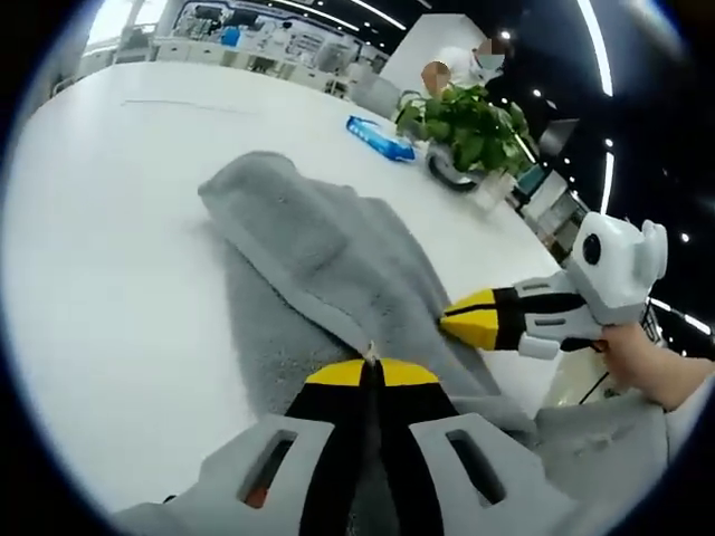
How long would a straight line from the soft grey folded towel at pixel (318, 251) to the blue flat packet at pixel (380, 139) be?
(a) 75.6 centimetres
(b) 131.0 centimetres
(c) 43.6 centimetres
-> (c) 43.6 centimetres
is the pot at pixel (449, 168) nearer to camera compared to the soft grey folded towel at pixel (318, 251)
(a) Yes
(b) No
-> (b) No
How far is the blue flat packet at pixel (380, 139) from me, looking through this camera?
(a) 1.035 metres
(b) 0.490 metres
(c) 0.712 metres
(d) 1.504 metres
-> (b) 0.490 metres
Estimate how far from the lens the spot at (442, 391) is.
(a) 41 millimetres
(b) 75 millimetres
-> (b) 75 millimetres
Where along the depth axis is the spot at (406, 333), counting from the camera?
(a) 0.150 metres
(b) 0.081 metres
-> (a) 0.150 metres
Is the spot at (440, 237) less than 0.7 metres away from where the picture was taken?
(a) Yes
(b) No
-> (a) Yes
